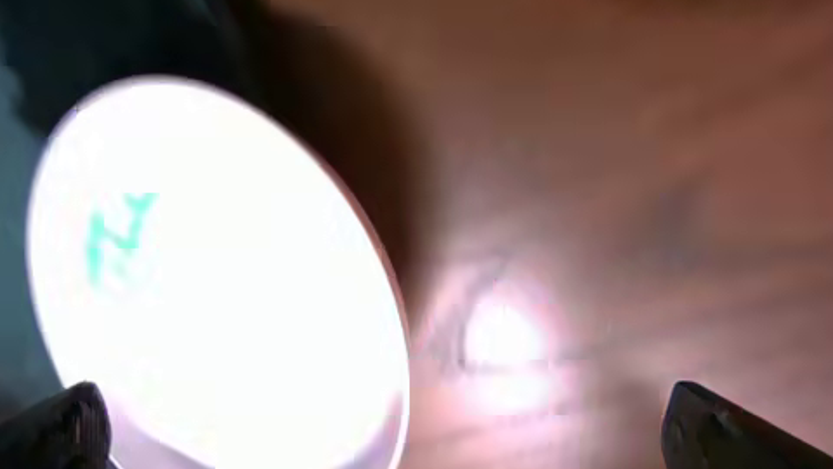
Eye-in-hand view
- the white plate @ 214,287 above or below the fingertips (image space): above
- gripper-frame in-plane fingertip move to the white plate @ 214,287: 7cm left and 5cm down
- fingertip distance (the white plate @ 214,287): 16cm
